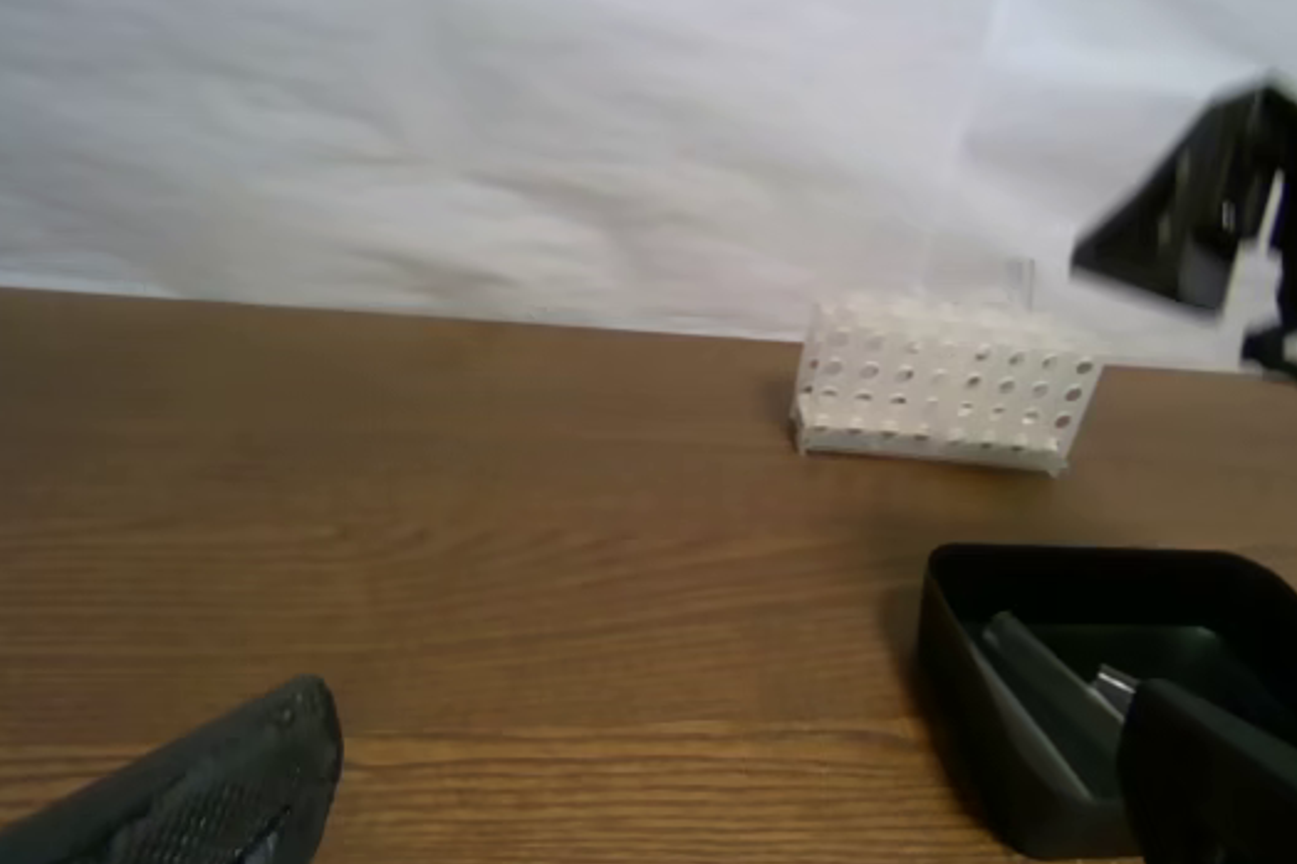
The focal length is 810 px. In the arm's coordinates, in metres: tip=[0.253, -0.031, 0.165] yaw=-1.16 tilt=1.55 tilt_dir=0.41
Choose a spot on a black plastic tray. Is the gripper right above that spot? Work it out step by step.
Black plastic tray: pixel (1112, 573)
Going straight down, the gripper lands: below the picture
Gap right in the picture ≈ 0.192 m
Gap up in the picture ≈ 0.248 m
Picture right, in the arm's axes = (cos(yaw), sin(yaw)) = (cos(-1.16), sin(-1.16)) = (0.399, -0.917)
Picture up, in the arm's axes = (-sin(yaw), cos(yaw)) = (0.917, 0.399)
Move = gap right × picture right + gap up × picture up = 0.192 × (0.399, -0.917) + 0.248 × (0.917, 0.399) = (0.304, -0.077) m
Target = tip + move = (0.253, -0.031) + (0.304, -0.077) = (0.557, -0.108) m
Distance to move = √(0.304² + (-0.077)²) = 0.314 m
Lined up (within 0.02 m)? 0.314 ≥ 0.02, so no
